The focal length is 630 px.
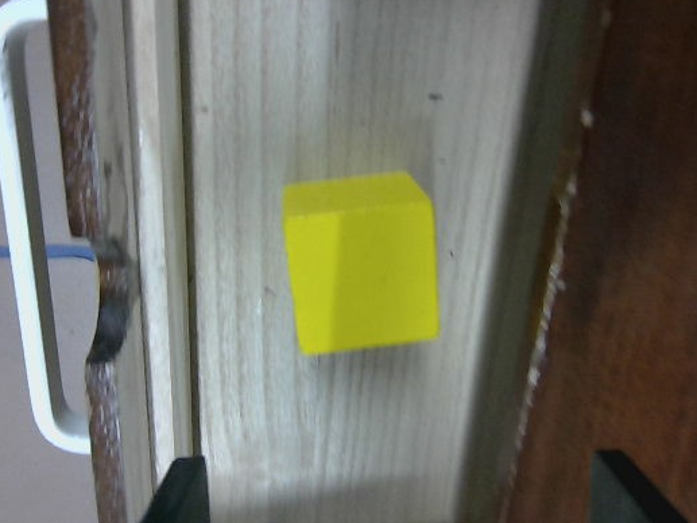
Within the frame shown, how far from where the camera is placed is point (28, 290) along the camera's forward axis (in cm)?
21.7

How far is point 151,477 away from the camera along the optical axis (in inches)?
9.18

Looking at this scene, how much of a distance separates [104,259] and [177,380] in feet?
0.219

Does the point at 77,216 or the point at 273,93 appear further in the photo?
the point at 273,93

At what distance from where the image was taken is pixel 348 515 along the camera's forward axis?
305mm

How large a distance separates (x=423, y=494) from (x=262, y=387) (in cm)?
9.8

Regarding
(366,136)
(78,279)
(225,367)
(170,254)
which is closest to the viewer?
(170,254)

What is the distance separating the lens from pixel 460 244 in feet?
0.851

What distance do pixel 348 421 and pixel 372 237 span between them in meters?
0.116

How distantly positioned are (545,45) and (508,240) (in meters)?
0.078

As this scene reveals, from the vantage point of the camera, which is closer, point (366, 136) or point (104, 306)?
point (104, 306)

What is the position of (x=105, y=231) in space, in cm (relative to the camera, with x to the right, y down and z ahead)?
(-6.8, -0.9, 17.5)

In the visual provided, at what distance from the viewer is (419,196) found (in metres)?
0.208

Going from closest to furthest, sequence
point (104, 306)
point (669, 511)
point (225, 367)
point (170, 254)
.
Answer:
point (669, 511)
point (104, 306)
point (170, 254)
point (225, 367)

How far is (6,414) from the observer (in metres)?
0.402

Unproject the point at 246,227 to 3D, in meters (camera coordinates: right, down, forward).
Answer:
(-0.041, -0.014, 0.247)

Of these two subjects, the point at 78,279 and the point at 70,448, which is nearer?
the point at 70,448

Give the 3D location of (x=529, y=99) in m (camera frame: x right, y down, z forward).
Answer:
(0.070, -0.063, 0.240)

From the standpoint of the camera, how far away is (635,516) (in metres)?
0.123

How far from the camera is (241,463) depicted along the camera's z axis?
28.8 cm

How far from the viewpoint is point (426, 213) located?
0.201 m

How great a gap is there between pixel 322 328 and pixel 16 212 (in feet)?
0.357

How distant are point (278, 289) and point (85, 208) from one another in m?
0.102
